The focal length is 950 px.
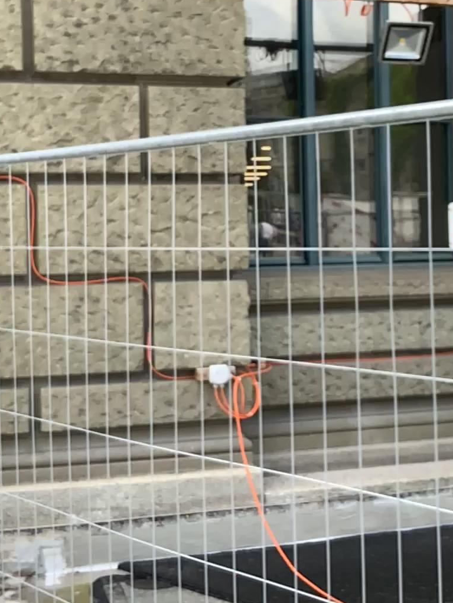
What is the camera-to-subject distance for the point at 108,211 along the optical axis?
4719 millimetres

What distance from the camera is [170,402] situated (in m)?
4.93

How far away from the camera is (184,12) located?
15.7ft

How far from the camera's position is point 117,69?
4.77 meters

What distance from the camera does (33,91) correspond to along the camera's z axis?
468 centimetres

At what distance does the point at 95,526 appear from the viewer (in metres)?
4.85

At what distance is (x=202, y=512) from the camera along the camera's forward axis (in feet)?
16.1

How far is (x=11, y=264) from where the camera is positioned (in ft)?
15.3
